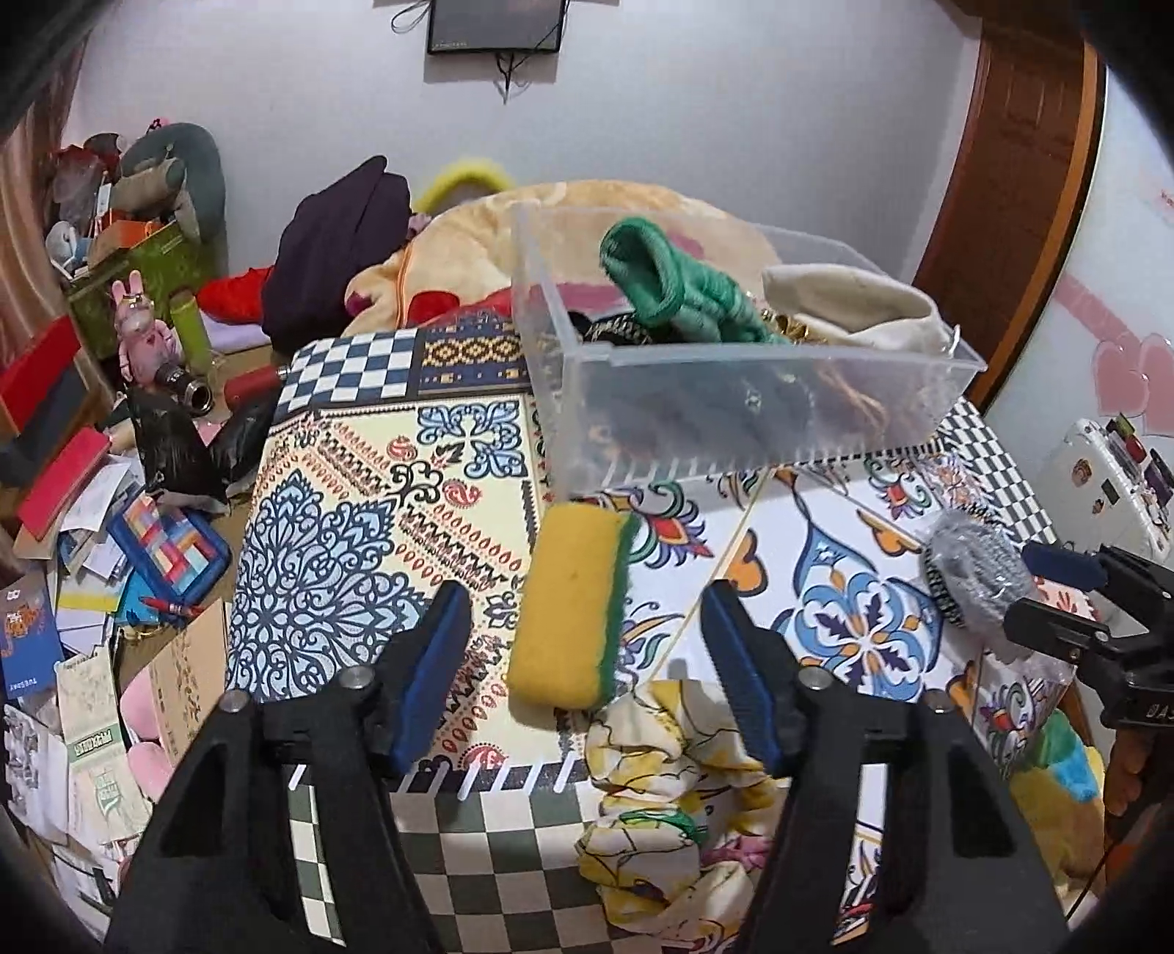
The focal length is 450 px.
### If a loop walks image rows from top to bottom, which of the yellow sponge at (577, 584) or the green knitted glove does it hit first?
The green knitted glove

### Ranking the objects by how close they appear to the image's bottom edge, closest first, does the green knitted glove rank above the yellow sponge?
No

